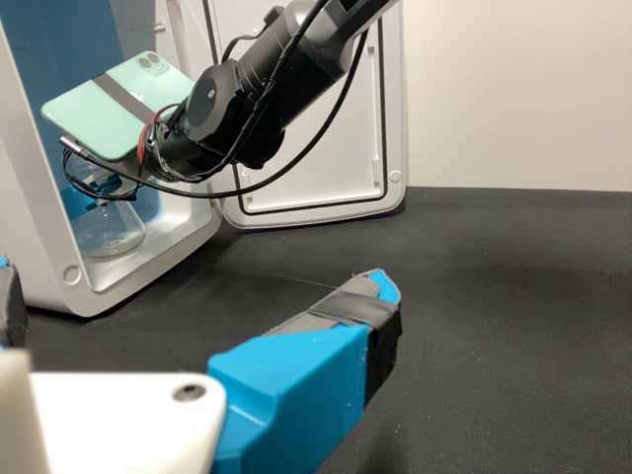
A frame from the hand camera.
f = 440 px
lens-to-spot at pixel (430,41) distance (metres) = 0.641
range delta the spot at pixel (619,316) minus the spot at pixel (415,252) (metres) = -0.149
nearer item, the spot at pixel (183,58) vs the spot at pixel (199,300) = spot at pixel (199,300)
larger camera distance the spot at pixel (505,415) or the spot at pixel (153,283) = spot at pixel (153,283)
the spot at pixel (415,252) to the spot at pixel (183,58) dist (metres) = 0.375
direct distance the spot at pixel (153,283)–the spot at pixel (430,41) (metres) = 0.503
